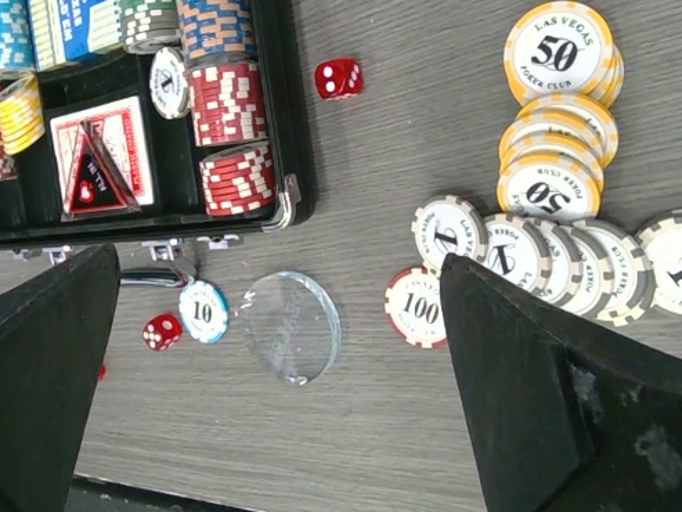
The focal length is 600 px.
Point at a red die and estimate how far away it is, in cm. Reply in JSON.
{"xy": [338, 72], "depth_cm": 28.9}
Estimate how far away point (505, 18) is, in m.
0.258
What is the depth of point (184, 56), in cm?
30.7
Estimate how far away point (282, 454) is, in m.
0.360
